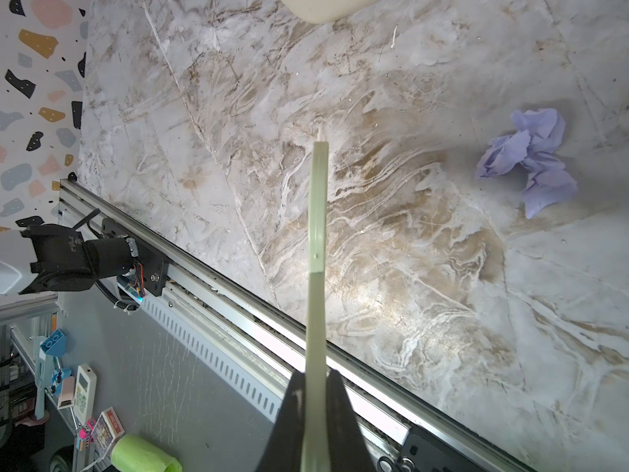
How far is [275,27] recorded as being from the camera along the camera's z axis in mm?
318

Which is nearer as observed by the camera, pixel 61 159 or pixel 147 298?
pixel 147 298

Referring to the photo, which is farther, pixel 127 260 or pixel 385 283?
pixel 127 260

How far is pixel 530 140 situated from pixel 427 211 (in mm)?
90

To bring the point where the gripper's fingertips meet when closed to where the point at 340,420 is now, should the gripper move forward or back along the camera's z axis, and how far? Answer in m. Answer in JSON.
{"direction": "back", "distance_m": 0.023}

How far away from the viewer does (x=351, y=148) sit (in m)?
0.284

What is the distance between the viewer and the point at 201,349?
1.383ft

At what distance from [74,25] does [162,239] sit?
49.0 centimetres

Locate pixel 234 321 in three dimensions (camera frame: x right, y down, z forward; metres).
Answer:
(-0.115, 0.116, 0.385)

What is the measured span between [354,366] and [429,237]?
0.160 m

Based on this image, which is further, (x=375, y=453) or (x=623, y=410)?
(x=375, y=453)

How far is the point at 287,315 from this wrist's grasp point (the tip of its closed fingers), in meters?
0.254

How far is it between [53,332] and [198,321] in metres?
0.587

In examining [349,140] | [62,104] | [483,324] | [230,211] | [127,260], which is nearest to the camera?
[483,324]

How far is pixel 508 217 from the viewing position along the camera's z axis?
22.5 centimetres

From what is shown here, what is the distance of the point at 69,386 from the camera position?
2.065ft

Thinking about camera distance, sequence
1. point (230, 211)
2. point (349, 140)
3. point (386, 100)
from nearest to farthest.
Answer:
point (386, 100)
point (349, 140)
point (230, 211)

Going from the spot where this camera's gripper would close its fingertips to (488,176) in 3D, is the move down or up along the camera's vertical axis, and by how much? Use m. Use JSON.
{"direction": "up", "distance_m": 0.096}

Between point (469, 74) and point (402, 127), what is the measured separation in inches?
2.58

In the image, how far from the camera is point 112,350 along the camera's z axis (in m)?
0.556

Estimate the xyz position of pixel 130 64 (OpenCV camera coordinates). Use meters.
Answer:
(-0.319, -0.279, 0.459)

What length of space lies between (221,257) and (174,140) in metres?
0.193

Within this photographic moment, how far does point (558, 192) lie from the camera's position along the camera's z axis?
0.663 ft

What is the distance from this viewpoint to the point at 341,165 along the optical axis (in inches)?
11.49

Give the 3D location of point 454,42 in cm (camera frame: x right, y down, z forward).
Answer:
(12.4, -16.1, 23.4)

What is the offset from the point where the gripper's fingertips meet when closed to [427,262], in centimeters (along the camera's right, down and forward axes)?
(11.0, -2.5, 16.2)

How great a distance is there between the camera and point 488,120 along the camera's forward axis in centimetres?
22.7
